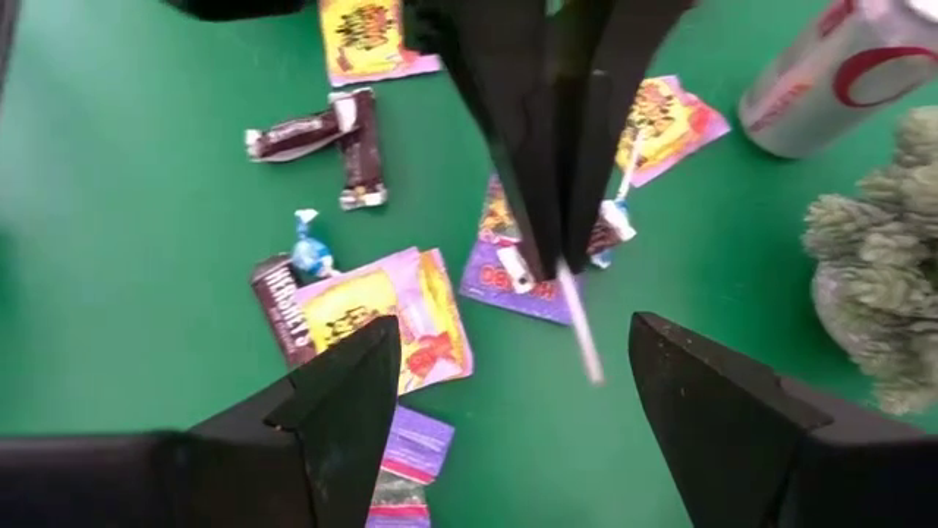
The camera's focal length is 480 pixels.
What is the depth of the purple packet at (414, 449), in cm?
25.9
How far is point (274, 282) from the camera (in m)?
0.30
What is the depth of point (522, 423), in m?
0.28
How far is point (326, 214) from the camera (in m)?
0.32
